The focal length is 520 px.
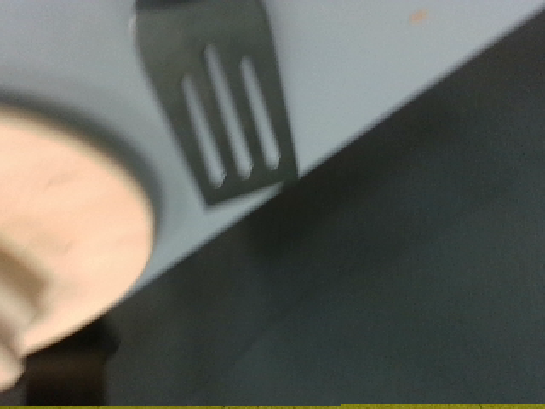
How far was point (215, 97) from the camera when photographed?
0.180 metres

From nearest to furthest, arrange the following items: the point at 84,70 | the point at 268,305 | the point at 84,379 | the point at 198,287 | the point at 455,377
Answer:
1. the point at 84,70
2. the point at 84,379
3. the point at 455,377
4. the point at 268,305
5. the point at 198,287

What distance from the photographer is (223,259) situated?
0.441m

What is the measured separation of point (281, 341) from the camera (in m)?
0.364

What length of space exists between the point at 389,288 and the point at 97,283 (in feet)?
0.656

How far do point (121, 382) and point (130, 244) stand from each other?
30.2 cm

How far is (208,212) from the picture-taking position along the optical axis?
8.54 inches

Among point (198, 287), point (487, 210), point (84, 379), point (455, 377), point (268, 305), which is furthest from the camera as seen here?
point (198, 287)

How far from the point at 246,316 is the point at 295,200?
0.334 feet

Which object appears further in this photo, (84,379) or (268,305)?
(268,305)

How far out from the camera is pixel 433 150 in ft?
1.265

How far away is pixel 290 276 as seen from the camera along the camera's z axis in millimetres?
390

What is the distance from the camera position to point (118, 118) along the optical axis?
0.177m

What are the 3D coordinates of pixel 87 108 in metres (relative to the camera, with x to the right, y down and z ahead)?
(-0.063, -0.031, 0.172)

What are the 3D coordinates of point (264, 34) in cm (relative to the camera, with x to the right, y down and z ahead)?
(-0.5, -5.3, 16.7)

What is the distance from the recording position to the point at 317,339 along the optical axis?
34.8cm

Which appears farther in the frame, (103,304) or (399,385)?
(399,385)

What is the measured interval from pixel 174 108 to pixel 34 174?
0.049 metres

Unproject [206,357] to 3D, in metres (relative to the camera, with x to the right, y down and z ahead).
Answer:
(-0.057, 0.119, 0.403)

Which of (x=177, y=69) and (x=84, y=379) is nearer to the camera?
(x=177, y=69)

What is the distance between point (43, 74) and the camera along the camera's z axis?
161 millimetres

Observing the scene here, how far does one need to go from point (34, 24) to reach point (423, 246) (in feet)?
0.880

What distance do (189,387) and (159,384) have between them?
37mm
